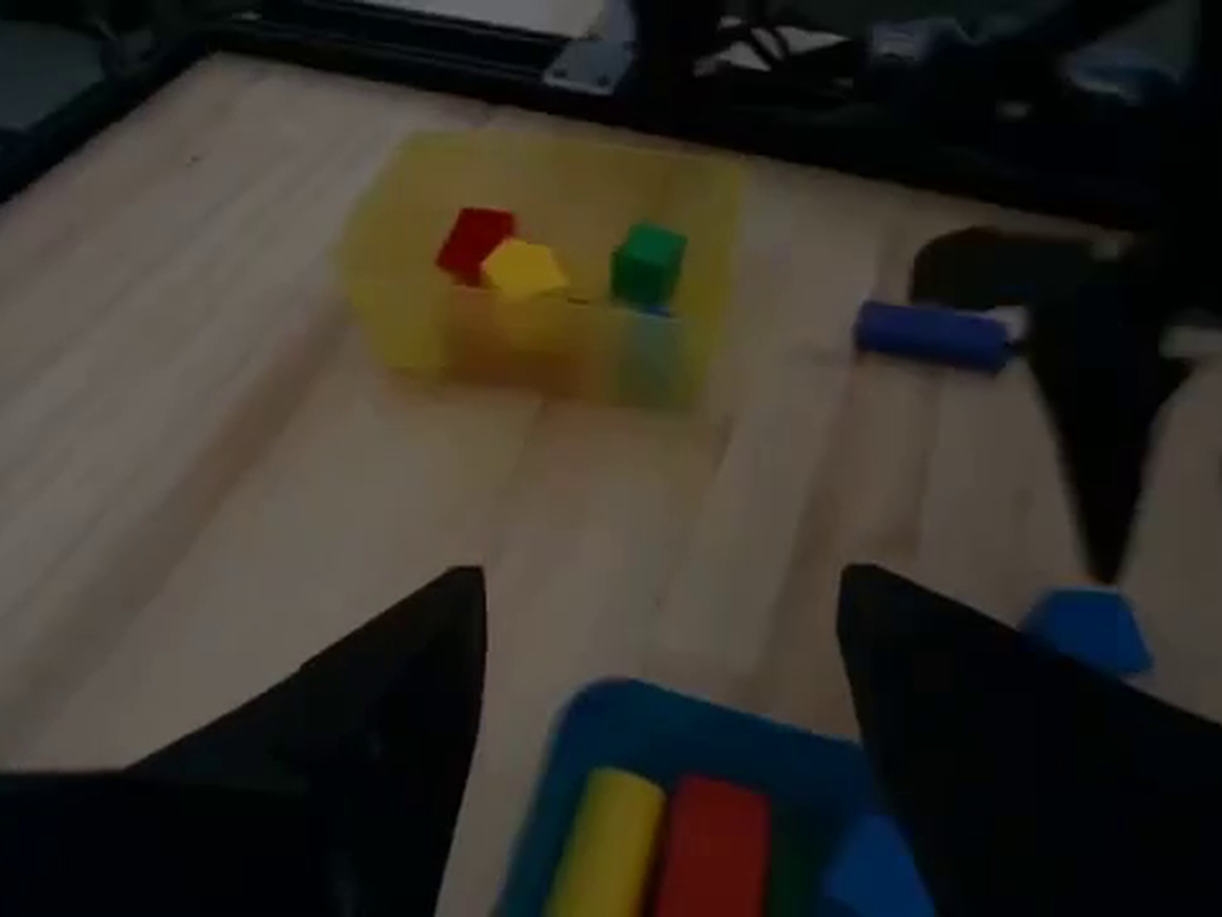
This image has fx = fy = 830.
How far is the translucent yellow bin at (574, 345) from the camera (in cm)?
40.9
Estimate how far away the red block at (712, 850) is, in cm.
24.4
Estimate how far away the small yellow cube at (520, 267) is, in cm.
39.2
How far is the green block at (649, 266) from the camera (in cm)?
43.3
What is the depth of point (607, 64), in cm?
57.6
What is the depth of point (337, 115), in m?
0.58
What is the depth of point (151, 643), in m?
0.34
